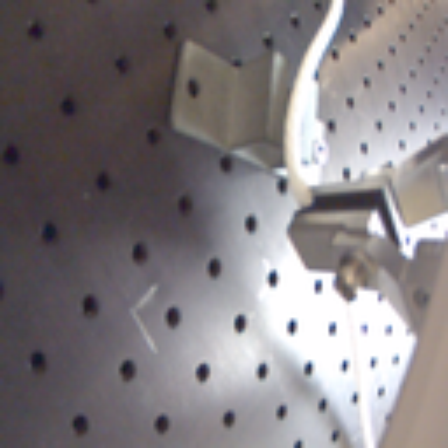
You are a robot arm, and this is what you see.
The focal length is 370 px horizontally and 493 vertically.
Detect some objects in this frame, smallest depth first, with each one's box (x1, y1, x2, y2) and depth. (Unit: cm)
white cable: [284, 0, 343, 206]; 14.1 cm
metal angle bracket: [172, 42, 290, 168]; 15.2 cm

